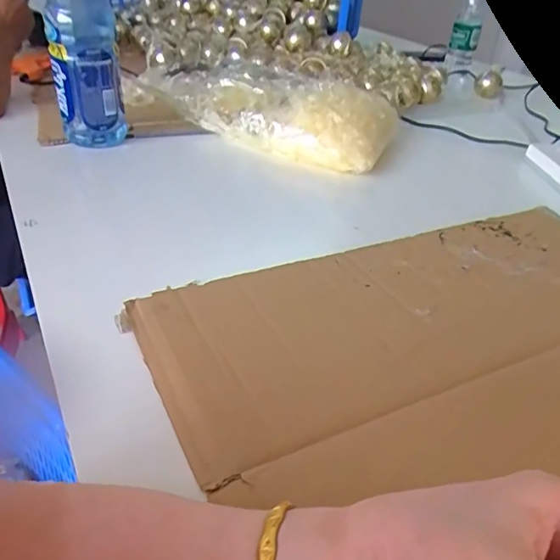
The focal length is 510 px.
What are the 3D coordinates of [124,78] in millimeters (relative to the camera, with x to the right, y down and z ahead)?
(-268, -348, 882)

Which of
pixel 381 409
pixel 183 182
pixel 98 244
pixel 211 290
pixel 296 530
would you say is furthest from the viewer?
pixel 98 244

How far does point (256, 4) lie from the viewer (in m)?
1.285

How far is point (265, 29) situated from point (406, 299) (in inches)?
36.27

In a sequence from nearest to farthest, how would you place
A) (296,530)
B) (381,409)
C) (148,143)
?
(296,530)
(381,409)
(148,143)

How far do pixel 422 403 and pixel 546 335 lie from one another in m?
0.150

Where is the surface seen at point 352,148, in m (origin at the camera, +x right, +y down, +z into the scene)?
(0.098, -0.178, 0.688)

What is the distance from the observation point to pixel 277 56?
1.031m

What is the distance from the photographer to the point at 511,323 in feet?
1.449

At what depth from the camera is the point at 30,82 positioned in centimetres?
100.3

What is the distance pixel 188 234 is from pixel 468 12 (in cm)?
79.5

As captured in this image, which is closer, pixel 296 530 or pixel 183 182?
pixel 296 530

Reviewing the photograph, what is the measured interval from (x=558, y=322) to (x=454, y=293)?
91 millimetres

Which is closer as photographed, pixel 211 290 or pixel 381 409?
pixel 381 409

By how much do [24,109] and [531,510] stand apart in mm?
903

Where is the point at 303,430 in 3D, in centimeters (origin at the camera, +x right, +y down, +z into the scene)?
(1.5, 9.9, 33.5)

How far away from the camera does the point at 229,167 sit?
2.709 feet

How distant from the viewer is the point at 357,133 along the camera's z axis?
2.284ft

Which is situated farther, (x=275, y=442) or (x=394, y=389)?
(x=394, y=389)

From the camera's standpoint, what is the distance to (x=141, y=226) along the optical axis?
0.967m

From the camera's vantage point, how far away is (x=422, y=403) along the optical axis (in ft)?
1.187

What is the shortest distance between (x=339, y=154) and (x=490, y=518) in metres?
0.566

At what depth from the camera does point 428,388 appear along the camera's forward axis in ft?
1.223
